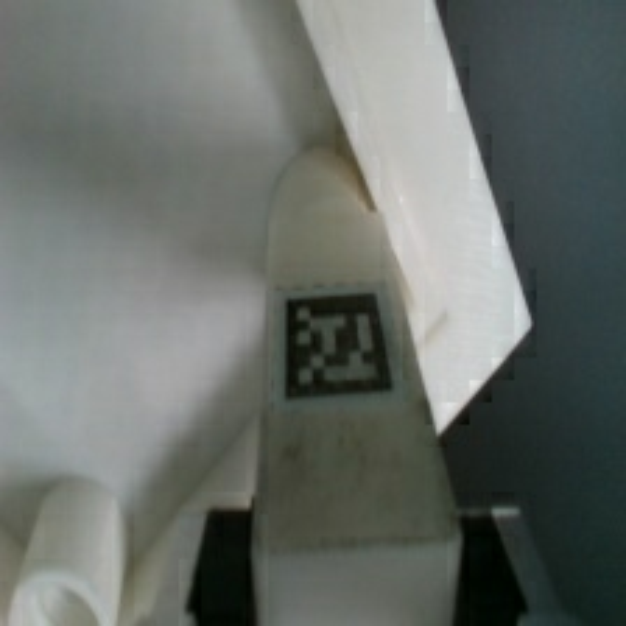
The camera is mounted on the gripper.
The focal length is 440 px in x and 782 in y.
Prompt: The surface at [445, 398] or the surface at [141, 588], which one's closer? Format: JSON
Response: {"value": "surface at [445, 398]"}

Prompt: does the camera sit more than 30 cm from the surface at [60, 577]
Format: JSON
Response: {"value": false}

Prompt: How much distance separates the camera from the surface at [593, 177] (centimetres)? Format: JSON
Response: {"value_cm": 15.9}

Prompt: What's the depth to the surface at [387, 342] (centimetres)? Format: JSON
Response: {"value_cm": 8.3}

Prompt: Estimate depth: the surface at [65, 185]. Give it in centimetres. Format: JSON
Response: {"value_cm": 14.0}

